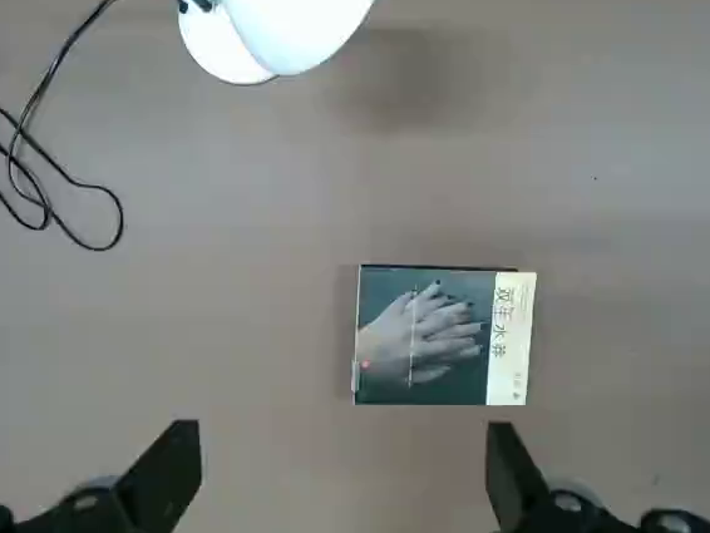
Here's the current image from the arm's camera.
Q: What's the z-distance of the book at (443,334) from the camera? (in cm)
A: It's about 56.6 cm away.
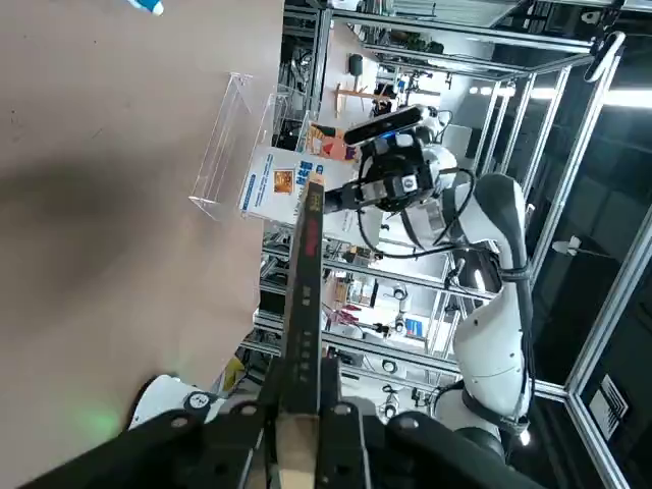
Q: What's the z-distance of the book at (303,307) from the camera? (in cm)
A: It's about 15.4 cm away.
